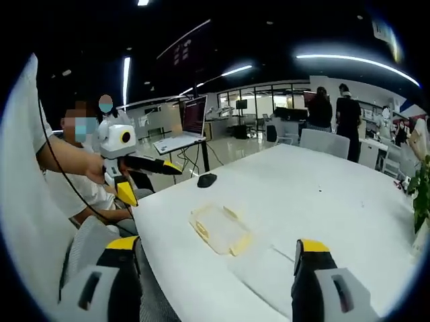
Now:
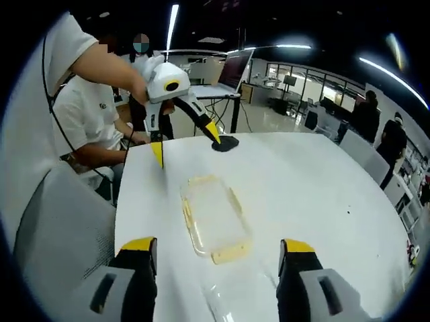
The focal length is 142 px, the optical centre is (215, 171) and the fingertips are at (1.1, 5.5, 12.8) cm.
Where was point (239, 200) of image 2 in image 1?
[233, 211]
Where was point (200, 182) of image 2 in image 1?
[201, 210]
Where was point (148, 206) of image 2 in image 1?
[169, 239]
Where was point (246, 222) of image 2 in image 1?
[243, 223]
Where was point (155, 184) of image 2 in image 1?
[164, 224]
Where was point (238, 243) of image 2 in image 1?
[244, 238]
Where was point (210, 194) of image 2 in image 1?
[210, 215]
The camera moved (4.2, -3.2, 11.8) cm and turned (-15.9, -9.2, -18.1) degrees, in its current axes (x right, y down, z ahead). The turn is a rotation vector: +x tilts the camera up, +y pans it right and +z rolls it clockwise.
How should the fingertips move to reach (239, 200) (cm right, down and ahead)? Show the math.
Same point in image 1: (233, 211)
Lens distortion: too large to triangulate
Estimated depth ≈ 30.8 cm
Right of the camera = (x - centre x) * depth / focal length = (239 - 215) * 30.8 / 142 = 5.2 cm
Down from the camera = (y - centre y) * depth / focal length = (200 - 171) * 30.8 / 142 = 6.3 cm
Offset = (right, down, depth) - fingertips = (5.2, 6.3, 30.8) - (1.1, 5.5, 12.8) = (4.1, 0.8, 18.0) cm
Between the fingers? no
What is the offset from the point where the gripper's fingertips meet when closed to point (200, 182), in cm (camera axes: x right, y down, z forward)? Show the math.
Same point in image 1: (201, 210)
Lens distortion: too large to triangulate
Estimated depth ≈ 34.2 cm
Right of the camera ≈ -3.6 cm
Down from the camera ≈ 2.8 cm
Offset = (right, down, depth) - fingertips = (-3.6, 2.8, 34.2) - (1.1, 5.5, 12.8) = (-4.7, -2.7, 21.4) cm
Between the fingers? no
